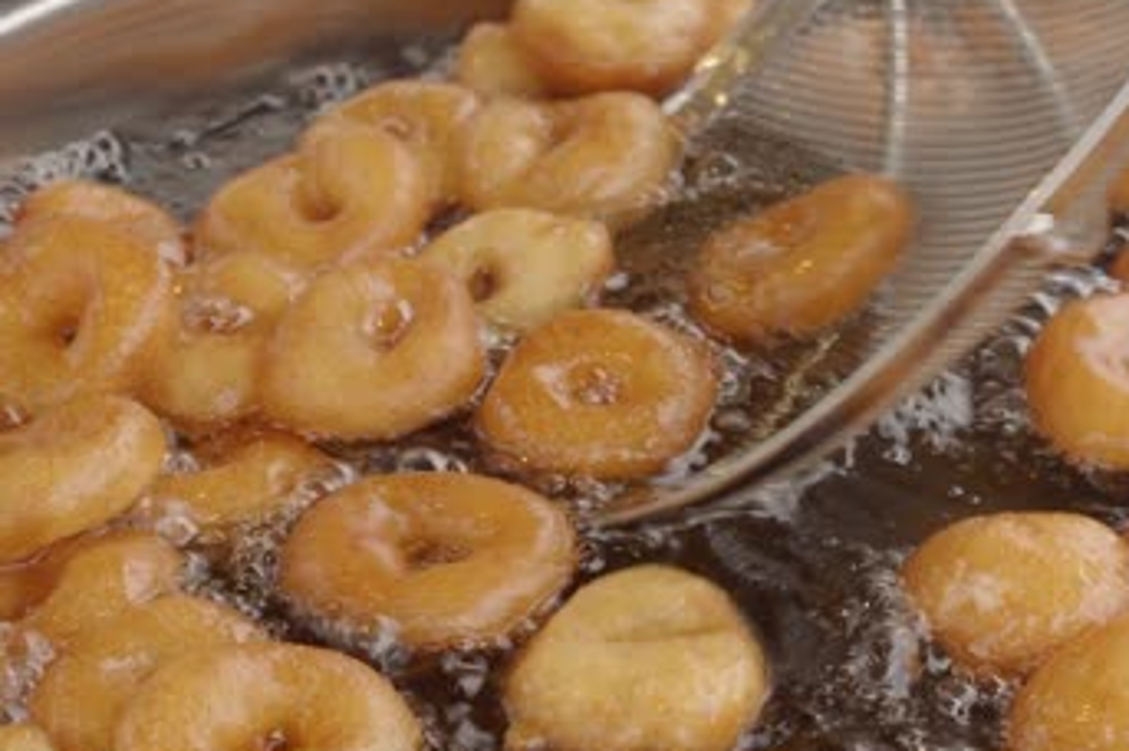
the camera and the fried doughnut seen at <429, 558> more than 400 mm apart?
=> yes
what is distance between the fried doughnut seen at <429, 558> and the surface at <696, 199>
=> 144 mm
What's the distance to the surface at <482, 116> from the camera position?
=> 821 mm
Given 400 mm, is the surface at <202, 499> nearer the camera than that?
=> no
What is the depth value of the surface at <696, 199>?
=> 811 mm
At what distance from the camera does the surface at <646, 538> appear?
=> 722 mm
